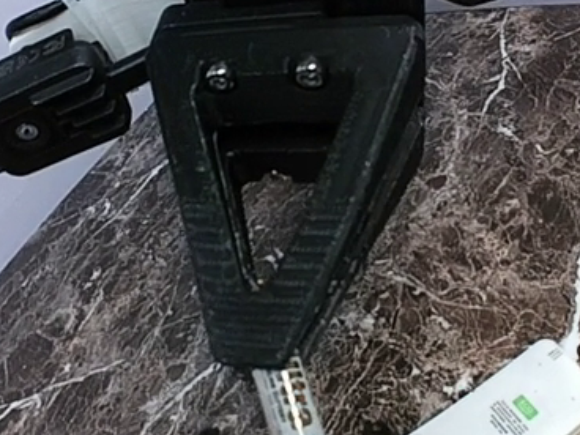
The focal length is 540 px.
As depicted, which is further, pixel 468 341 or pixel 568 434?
pixel 468 341

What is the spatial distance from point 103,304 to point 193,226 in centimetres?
40.0

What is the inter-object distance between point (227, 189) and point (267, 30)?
1.46 inches

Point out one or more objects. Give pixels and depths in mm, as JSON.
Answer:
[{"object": "battery", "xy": [295, 412], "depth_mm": 97}]

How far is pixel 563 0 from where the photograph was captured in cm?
58.4

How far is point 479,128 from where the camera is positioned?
0.44 metres

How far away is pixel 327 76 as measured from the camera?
0.374ft

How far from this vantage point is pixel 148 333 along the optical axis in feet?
1.40

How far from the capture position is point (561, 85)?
43.5cm

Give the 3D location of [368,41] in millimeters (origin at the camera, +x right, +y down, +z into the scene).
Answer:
(17, -37, 111)

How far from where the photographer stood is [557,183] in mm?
365

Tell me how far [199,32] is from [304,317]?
0.230ft

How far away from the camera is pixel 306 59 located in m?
0.11

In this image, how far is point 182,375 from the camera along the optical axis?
383mm

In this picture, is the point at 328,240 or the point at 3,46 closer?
the point at 328,240

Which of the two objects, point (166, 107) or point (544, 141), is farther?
point (544, 141)

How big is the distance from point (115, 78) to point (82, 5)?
25 mm

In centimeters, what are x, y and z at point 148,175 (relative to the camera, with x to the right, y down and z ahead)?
(-16.2, -4.7, 60.5)
